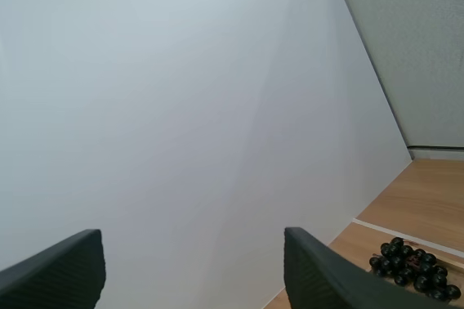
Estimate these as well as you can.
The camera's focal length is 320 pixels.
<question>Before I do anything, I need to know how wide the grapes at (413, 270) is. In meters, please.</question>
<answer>Roughly 0.065 meters.</answer>
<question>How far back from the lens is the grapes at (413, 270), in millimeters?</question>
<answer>I'd estimate 547 millimeters.</answer>
